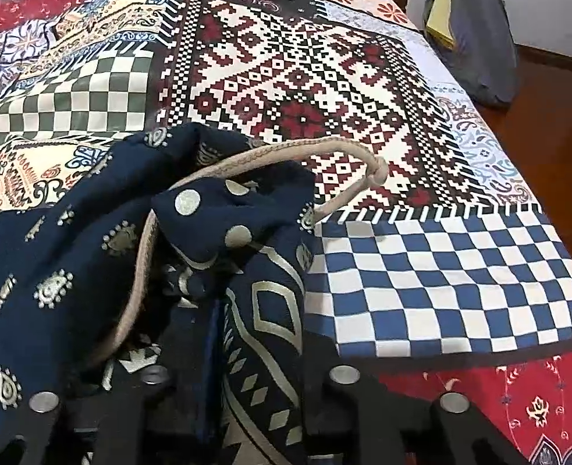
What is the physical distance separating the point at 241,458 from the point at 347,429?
0.026 meters

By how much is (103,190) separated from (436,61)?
35.0 cm

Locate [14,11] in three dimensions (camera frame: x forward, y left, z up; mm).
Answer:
(304, 351, 294)

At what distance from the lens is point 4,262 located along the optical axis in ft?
0.321

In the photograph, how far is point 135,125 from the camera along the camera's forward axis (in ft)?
0.758

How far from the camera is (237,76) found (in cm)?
25.2

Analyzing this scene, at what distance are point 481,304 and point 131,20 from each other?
0.305 metres

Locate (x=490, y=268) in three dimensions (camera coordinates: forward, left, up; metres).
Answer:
(0.170, -0.111, -0.020)

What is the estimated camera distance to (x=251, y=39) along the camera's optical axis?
27.2cm

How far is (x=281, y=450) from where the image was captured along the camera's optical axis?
7.1cm

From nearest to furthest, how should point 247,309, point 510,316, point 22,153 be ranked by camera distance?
1. point 247,309
2. point 510,316
3. point 22,153

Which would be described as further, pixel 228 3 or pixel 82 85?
pixel 228 3

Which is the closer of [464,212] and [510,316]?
[510,316]

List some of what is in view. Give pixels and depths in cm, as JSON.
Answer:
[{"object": "bedspread", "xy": [287, 67], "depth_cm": 27.1}]

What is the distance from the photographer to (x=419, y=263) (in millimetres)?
174

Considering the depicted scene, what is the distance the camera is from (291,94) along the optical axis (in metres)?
0.263

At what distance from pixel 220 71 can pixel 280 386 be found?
0.236m

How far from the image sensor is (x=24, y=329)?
0.265 feet
